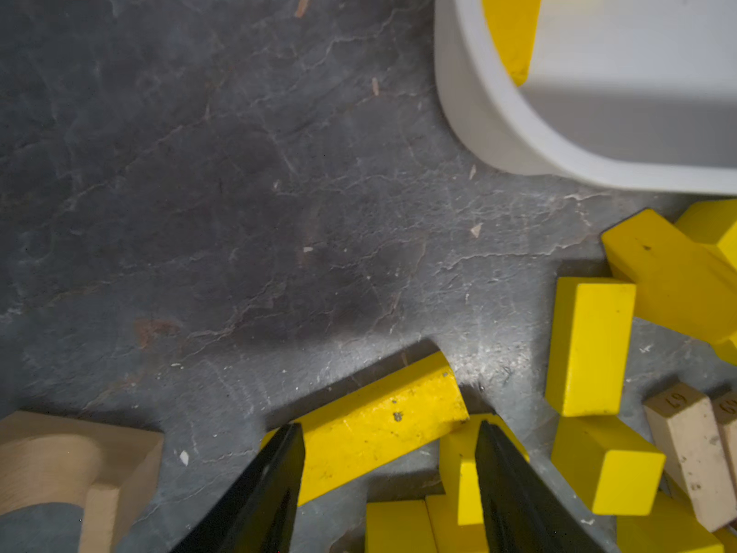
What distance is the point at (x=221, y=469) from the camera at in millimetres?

151

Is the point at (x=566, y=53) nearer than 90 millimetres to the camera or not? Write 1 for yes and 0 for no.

0

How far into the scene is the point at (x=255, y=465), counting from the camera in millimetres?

77

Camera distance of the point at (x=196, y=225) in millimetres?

132

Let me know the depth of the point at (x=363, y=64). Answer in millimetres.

125

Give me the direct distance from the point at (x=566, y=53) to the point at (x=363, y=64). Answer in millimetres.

87

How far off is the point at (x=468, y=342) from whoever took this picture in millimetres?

148

